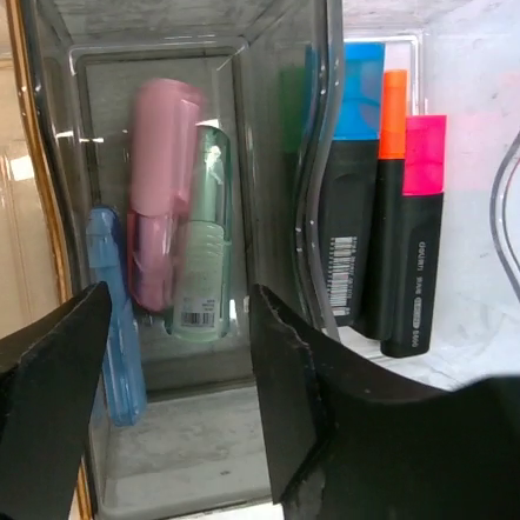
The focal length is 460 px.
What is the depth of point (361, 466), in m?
0.06
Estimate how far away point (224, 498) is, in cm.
14.7
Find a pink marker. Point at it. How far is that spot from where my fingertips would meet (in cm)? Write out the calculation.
Where the fingertips would meet: pixel (178, 296), depth: about 14.9 cm
Pink marker: pixel (167, 105), depth: about 17.2 cm
Forward = object depth - fingertip depth = 17.2 - 14.9 = 2.3 cm
Right of the fingertips: about -0.5 cm
Down from the fingertips: about -6.8 cm
Distance = sqrt(forward^2 + right^2 + down^2) = sqrt(2.3^2 + (-0.5)^2 + (-6.8)^2) = 7.2 cm
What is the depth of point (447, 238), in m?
0.22
